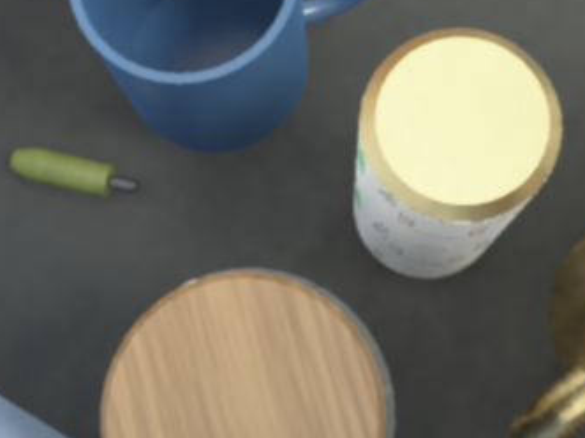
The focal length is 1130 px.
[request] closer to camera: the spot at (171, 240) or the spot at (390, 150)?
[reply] spot at (390, 150)
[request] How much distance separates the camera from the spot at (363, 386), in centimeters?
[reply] 28.9
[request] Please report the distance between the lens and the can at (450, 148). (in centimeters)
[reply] 29.1
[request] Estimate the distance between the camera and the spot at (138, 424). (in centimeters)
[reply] 29.0
